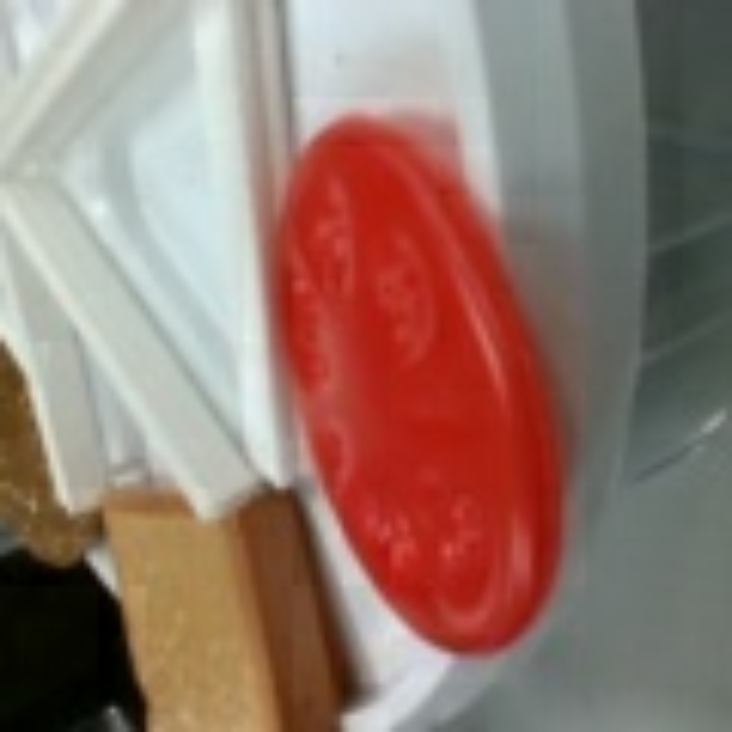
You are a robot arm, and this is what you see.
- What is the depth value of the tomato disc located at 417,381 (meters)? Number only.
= 0.105
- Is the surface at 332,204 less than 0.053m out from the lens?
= No.
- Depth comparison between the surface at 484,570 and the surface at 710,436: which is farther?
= surface at 710,436
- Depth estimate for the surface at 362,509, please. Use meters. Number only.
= 0.129
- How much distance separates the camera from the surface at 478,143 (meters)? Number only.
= 0.094
